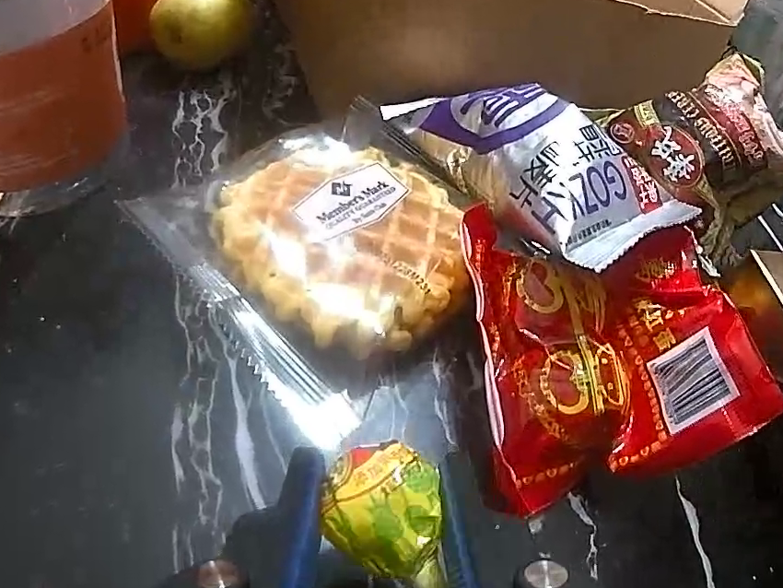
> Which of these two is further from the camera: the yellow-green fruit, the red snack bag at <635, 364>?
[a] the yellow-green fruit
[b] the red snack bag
[a]
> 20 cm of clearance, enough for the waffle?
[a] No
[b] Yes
[b]
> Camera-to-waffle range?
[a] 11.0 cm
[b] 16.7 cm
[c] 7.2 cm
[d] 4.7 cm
[b]
